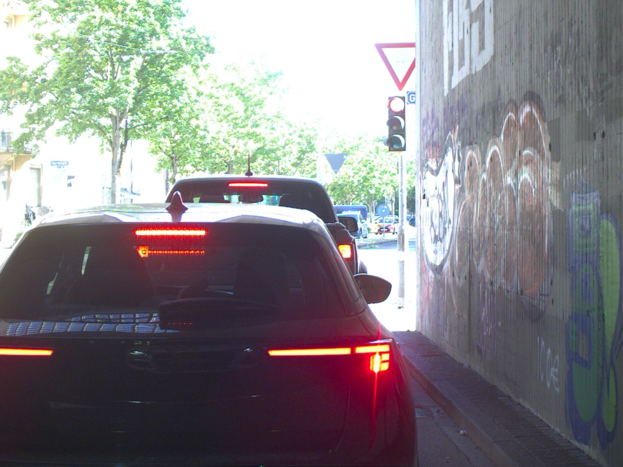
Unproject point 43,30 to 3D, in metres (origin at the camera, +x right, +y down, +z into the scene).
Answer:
(-11.49, -8.65, 57.06)

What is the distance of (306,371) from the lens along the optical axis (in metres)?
4.30

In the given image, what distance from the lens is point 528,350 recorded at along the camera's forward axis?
32.1ft

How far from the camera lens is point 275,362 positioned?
426 centimetres

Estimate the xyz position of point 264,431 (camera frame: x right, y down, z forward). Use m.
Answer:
(-0.16, 0.65, 4.38)

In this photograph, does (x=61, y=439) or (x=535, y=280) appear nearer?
(x=61, y=439)

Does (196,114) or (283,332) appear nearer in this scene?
(283,332)

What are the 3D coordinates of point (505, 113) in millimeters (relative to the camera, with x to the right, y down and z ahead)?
(1553, -957, 10680)

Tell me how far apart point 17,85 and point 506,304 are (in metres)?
47.5

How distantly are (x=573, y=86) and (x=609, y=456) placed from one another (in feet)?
7.57

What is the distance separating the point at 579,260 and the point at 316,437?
4168mm

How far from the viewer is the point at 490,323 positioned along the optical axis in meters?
11.5

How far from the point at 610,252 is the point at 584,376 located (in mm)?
985

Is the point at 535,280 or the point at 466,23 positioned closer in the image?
the point at 535,280

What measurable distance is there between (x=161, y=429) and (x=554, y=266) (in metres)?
5.03

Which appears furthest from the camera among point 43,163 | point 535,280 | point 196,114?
point 43,163

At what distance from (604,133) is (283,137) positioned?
71.1 m

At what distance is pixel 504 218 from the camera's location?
35.1 ft

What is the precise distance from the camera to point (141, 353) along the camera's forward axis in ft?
14.2

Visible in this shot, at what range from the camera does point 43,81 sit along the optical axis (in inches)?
2189

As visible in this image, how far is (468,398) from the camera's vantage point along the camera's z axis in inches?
407

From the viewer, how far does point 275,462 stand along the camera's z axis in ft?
14.0

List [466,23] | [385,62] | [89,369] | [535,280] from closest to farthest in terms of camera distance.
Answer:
1. [89,369]
2. [535,280]
3. [466,23]
4. [385,62]
